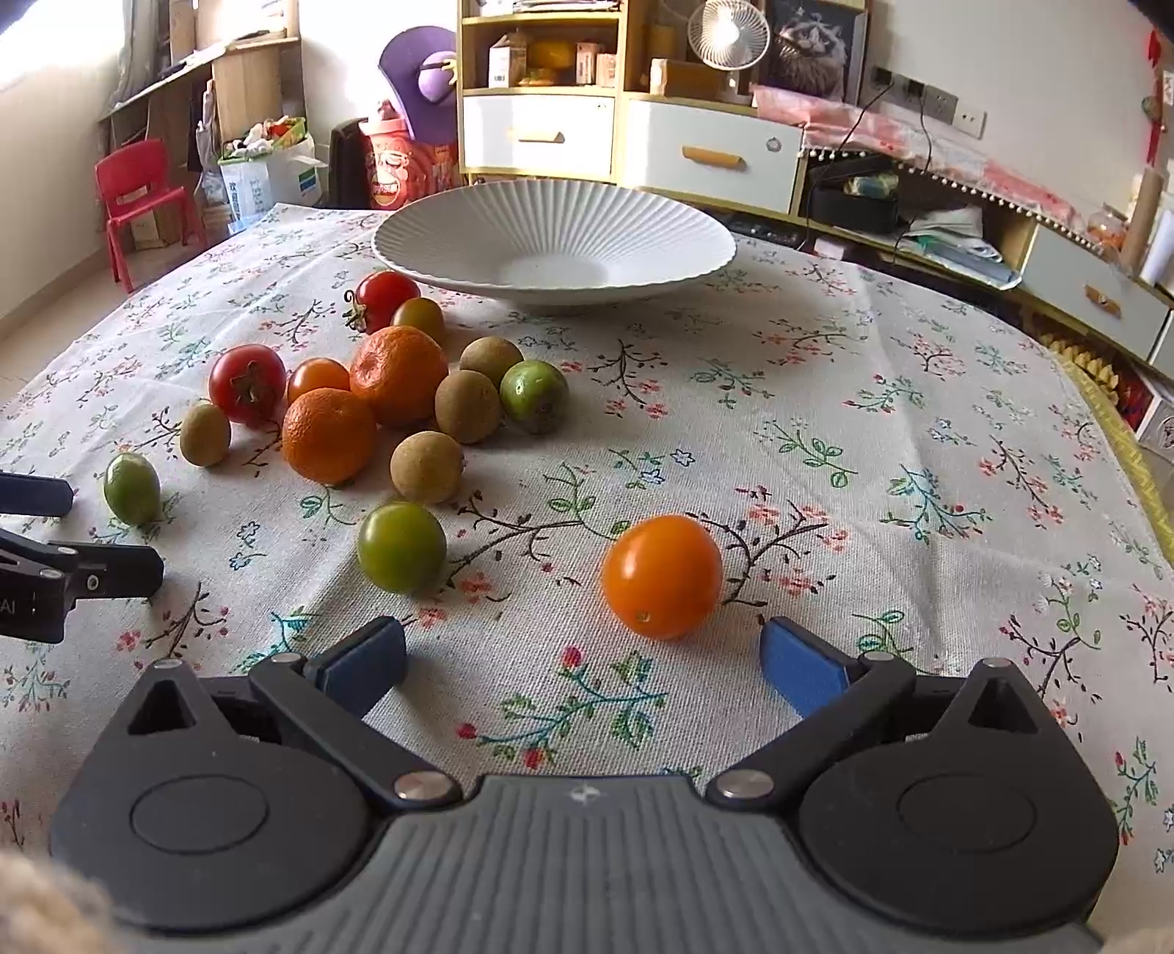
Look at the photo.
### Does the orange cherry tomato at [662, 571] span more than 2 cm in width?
Yes.

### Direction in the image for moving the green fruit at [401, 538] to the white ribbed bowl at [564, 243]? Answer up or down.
Up.

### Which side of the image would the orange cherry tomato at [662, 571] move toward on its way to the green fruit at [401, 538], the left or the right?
Left.

